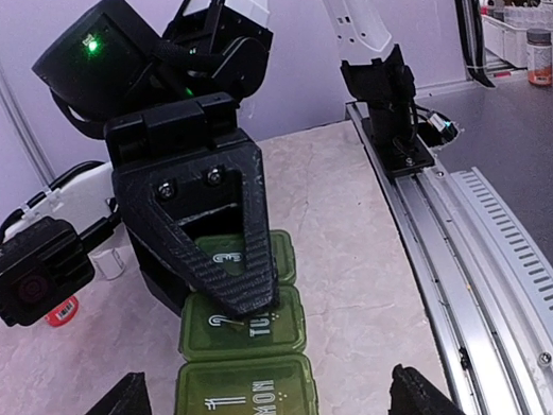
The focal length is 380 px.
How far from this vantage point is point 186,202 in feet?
0.498

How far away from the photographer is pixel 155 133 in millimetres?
152

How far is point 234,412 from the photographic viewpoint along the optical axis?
0.093 meters

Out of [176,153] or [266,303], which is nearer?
[266,303]

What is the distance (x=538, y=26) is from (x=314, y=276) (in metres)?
0.731

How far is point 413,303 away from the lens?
31.0 cm

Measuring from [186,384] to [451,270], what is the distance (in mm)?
294

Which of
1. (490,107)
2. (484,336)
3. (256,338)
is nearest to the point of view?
(256,338)

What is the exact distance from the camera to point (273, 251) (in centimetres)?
14.2

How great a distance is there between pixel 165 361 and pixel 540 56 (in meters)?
0.779

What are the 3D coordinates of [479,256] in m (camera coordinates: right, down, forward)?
(0.195, 0.047, 0.324)

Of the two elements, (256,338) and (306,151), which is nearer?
(256,338)

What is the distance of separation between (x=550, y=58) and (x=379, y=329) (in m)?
0.634

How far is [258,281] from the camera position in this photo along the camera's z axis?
122 mm

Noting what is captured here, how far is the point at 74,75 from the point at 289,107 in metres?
0.593

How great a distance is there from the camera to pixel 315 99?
2.426 feet

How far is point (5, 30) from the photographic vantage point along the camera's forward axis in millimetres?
631

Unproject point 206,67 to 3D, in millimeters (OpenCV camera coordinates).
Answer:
(-45, -90, 227)

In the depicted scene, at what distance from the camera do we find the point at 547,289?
0.265 meters

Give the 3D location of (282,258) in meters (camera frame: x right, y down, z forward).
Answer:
(0.002, 0.019, 0.140)

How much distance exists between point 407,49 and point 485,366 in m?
0.626

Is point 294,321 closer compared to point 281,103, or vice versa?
point 294,321

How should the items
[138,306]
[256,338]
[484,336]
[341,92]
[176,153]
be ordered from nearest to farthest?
1. [256,338]
2. [176,153]
3. [484,336]
4. [138,306]
5. [341,92]
